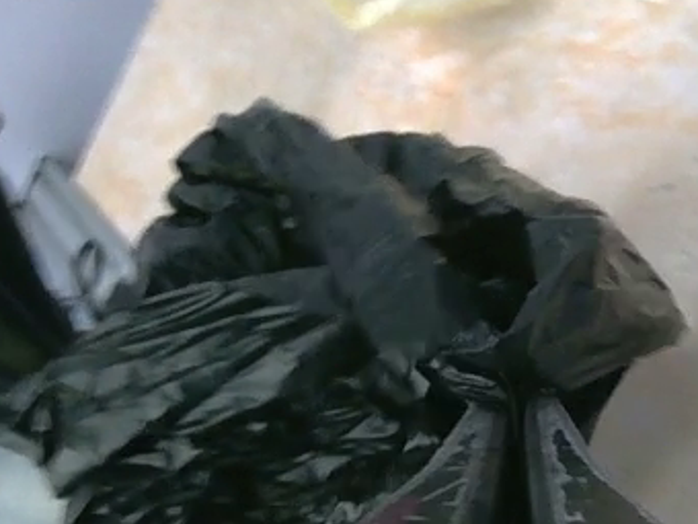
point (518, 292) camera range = 16cm
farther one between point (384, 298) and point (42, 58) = point (42, 58)
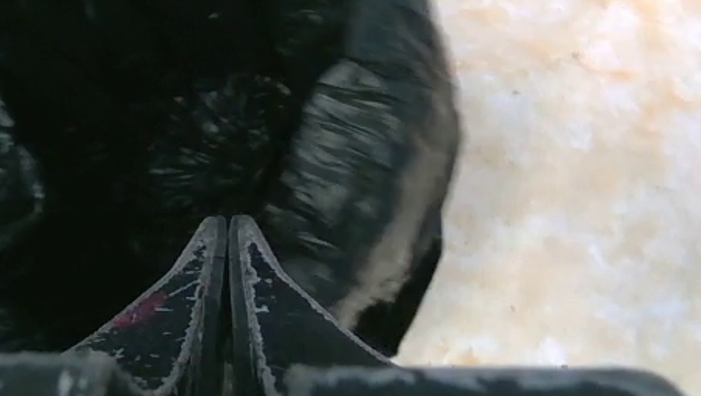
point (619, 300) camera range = 44cm
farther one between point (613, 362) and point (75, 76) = point (613, 362)
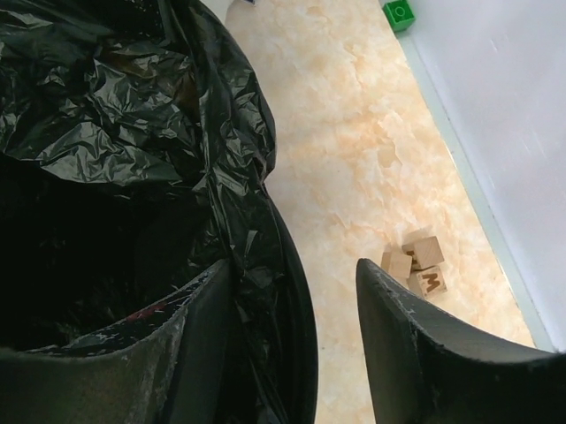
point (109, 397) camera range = 5cm
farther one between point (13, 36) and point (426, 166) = point (426, 166)
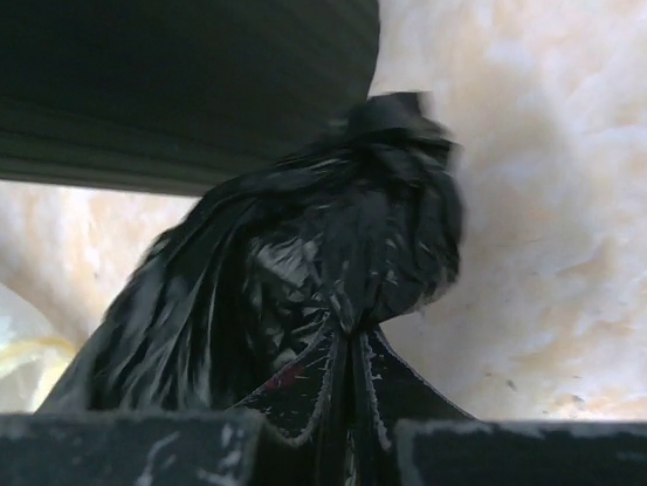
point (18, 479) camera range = 3cm
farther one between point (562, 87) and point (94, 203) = point (94, 203)
